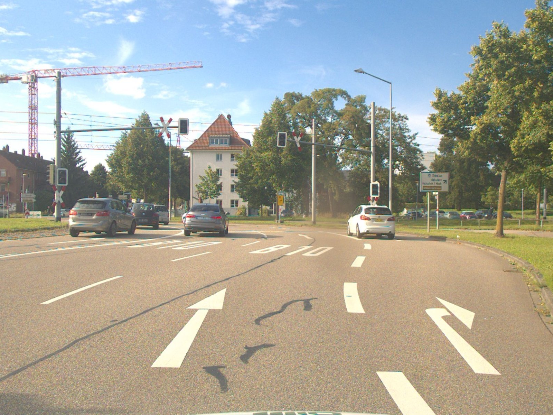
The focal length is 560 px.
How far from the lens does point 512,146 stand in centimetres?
2417

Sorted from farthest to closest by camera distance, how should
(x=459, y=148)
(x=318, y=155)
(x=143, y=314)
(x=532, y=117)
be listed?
(x=318, y=155)
(x=459, y=148)
(x=532, y=117)
(x=143, y=314)

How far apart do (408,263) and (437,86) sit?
1505 centimetres

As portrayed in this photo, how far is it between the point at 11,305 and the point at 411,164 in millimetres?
63084

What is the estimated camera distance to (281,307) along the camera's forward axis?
27.3 ft

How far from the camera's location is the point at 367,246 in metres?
21.2

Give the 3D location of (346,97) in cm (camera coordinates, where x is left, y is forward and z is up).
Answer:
(-757, 6061, 1143)

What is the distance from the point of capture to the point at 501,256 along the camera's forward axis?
17.6 metres

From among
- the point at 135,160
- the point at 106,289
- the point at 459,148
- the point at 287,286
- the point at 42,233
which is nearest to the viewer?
the point at 106,289

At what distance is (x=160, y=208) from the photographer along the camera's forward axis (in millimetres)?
35047

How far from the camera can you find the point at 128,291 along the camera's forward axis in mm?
9525

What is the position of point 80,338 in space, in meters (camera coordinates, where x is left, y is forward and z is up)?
(2.19, 6.21, -1.40)

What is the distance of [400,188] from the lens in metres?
65.6

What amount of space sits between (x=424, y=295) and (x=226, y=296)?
3.35m

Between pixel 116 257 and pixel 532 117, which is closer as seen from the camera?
pixel 116 257

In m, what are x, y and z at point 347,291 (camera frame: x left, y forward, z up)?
(-1.27, 10.02, -1.42)

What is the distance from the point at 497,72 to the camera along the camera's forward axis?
17.6 metres

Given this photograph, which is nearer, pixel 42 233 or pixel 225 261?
pixel 225 261

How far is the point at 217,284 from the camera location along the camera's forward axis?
1046 cm

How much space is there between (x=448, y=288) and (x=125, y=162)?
5645 centimetres

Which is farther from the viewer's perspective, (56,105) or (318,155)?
(318,155)

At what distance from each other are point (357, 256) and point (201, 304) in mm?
8883

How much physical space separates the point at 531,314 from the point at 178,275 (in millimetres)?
6700
